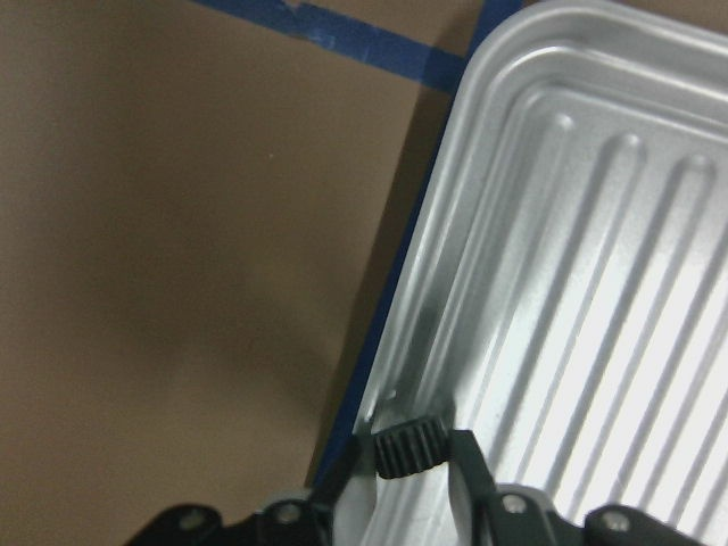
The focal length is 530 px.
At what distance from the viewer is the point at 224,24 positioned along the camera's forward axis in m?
0.145

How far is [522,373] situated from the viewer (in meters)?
0.159

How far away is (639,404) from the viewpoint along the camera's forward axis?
0.522 ft

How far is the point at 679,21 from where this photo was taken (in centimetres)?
14.0

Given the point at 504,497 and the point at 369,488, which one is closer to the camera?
the point at 504,497

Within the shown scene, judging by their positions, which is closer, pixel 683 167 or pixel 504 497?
pixel 504 497

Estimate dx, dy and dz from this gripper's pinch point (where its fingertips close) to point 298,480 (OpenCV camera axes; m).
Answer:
(-0.033, 0.009, 0.009)

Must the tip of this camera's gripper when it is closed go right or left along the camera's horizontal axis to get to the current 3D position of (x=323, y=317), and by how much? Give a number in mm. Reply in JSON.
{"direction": "left", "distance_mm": 25}

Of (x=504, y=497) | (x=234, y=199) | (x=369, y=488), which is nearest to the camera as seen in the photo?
(x=504, y=497)

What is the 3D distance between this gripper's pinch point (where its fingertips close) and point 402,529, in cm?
2.7

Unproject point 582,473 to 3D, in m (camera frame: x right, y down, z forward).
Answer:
(0.067, 0.062, 0.164)

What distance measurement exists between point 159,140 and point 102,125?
0.017 metres

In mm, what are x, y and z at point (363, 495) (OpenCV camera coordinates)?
(-1, 52, 125)

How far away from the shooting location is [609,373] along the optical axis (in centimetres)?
15.8

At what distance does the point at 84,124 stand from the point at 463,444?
13.9cm

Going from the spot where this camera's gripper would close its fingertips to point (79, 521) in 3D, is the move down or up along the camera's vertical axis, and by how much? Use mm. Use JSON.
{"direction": "down", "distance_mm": 25}

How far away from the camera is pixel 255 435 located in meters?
0.167

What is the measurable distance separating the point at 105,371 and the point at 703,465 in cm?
18.8

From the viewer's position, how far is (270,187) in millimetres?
153

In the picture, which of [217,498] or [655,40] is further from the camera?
[217,498]

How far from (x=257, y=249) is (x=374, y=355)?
47 mm

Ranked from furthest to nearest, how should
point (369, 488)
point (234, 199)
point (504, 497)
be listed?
point (234, 199) > point (369, 488) > point (504, 497)

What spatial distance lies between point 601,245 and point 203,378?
12.5cm

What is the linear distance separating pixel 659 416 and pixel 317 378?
0.341 ft

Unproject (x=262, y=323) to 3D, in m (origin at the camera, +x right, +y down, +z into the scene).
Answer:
(-0.032, 0.015, 0.160)

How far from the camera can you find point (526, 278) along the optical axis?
154mm

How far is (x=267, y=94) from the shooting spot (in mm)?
148
